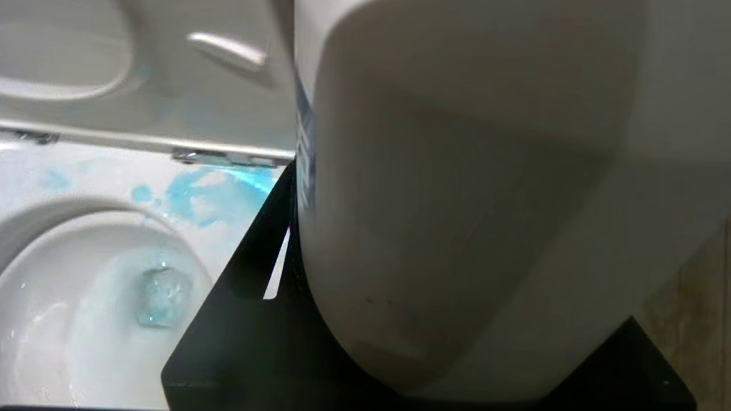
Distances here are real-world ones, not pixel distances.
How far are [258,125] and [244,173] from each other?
3.45 inches

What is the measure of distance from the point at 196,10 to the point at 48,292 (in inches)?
15.50

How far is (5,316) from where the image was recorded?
0.45 m

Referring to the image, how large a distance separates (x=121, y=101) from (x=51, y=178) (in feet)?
0.46

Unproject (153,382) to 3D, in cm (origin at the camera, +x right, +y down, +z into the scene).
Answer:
(-25.0, 20.8, 52.2)

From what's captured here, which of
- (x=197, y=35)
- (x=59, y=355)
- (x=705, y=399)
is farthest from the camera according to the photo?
(x=705, y=399)

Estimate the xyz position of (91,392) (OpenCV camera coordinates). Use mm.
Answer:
(-307, 210, 496)

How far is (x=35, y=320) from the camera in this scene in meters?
0.47

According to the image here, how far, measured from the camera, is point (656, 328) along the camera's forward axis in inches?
32.04

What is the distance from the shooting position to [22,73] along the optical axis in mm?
322

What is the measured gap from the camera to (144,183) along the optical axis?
1.399 ft

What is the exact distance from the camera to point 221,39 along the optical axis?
261 millimetres

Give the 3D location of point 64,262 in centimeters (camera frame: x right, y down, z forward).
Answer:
(-32.3, 6.0, 47.0)

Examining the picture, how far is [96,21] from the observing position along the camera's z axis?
0.846 ft

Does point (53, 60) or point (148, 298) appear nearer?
point (53, 60)

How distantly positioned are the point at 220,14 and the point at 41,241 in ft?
1.15

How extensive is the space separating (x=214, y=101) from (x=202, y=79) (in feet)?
0.09

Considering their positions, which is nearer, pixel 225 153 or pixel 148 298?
pixel 225 153

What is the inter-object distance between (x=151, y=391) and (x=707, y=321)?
925 millimetres

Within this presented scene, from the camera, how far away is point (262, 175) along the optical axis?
1.428 ft

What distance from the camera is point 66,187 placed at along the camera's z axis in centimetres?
42.0

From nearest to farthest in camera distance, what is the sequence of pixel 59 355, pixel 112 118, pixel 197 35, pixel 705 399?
1. pixel 197 35
2. pixel 112 118
3. pixel 59 355
4. pixel 705 399
